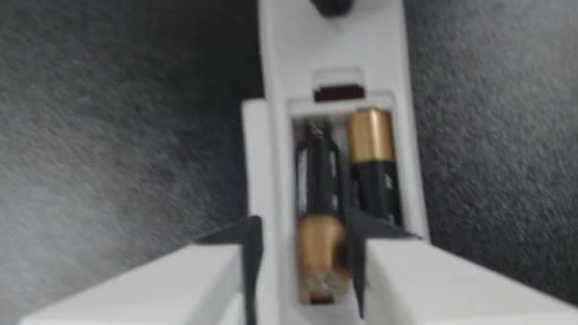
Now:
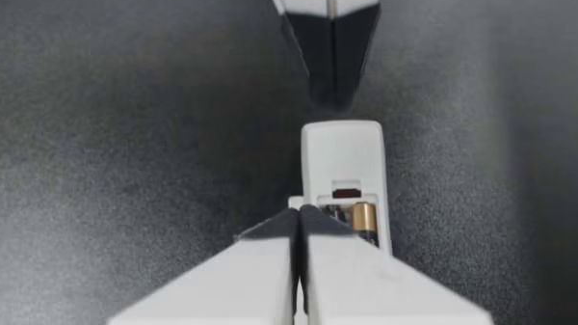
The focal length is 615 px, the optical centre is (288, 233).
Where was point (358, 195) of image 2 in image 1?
[360, 95]
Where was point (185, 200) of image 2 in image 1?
[72, 117]
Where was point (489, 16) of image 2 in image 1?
out of view
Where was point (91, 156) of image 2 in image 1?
out of view
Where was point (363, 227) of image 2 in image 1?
[372, 154]
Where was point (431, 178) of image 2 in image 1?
[485, 60]
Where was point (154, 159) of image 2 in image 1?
[21, 51]
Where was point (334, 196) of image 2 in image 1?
[317, 98]
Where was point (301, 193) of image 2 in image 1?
[261, 95]
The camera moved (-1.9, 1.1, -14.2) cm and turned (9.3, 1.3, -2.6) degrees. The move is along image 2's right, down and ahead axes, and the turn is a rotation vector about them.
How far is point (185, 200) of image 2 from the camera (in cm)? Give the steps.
Match in image 1: (72, 117)
Lens distortion: small
Corrected for the turn = (72, 117) rotated by (-9.3, -1.3, 2.6) degrees = (64, 208)
Shift in x = 64 − 185 = -121 px
Pixels from centre = 64 − 288 = -224 px
Depth = (focal length × move right − pixels from centre × move ahead) ÷ shift = (615 × (-1.9) − (-224) × (-14.2)) ÷ (-121) = (-1168.5 − 3180.8) ÷ (-121) = -4349.3 ÷ (-121) = 35.9 cm
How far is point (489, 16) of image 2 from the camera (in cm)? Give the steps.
Match in image 1: out of view, so can't triangulate
Depth ≈ 40.3 cm
